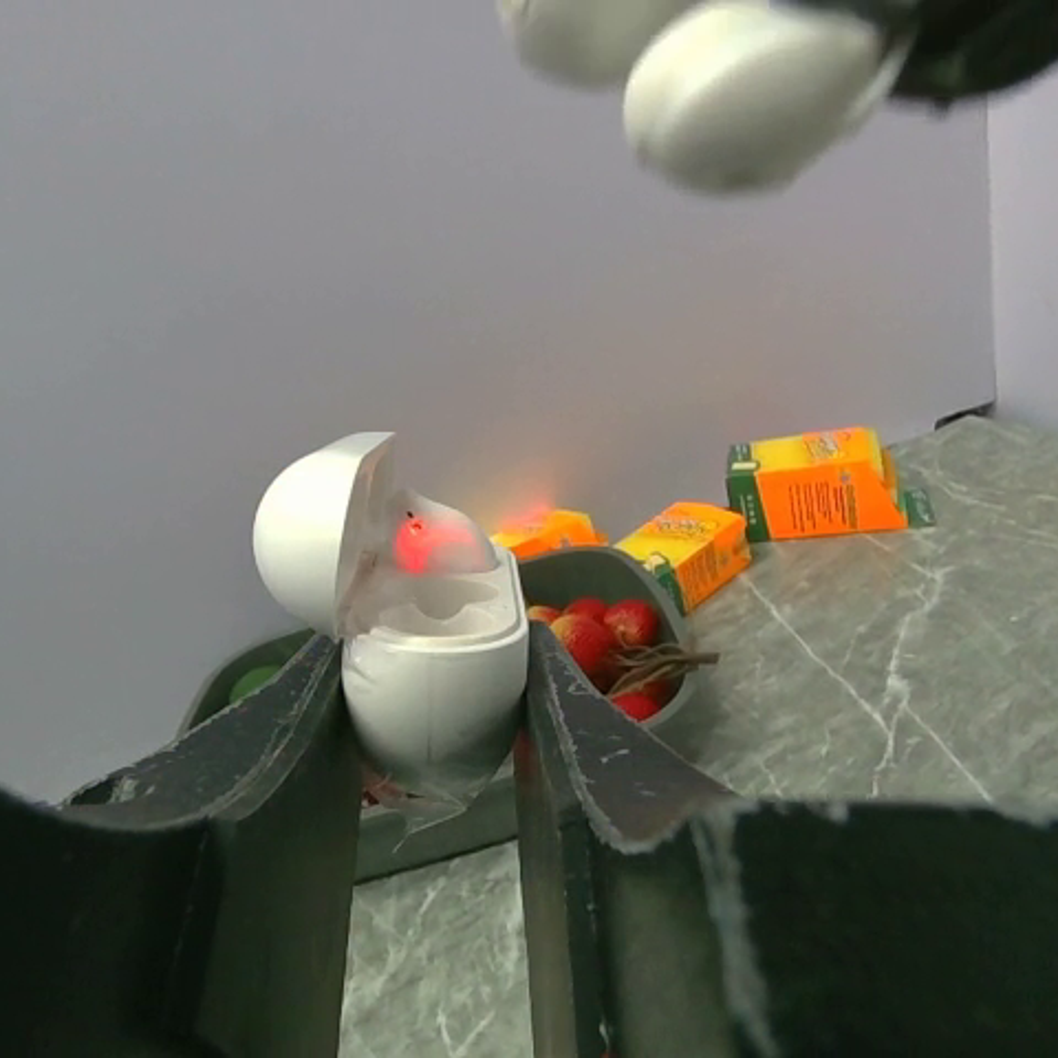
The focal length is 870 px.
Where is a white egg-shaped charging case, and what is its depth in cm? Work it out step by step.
Position in the image: (375, 563)
Edges: (318, 450), (502, 762)
Apparent size = √((502 - 318)² + (762 - 450)²) = 362 px
True size ≈ 4.7 cm
Distance from the camera = focal length × true size / apparent size = 870 × 4.7 / 362 = 11.3 cm
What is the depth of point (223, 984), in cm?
6.4
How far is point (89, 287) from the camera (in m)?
0.61
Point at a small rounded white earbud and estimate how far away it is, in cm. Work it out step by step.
Position in the image: (746, 87)
Edges: (624, 95), (884, 95)
Apparent size = 884 - 624 = 260 px
True size ≈ 1.6 cm
Distance from the camera = focal length × true size / apparent size = 870 × 1.6 / 260 = 5.4 cm
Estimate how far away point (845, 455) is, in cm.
71.5
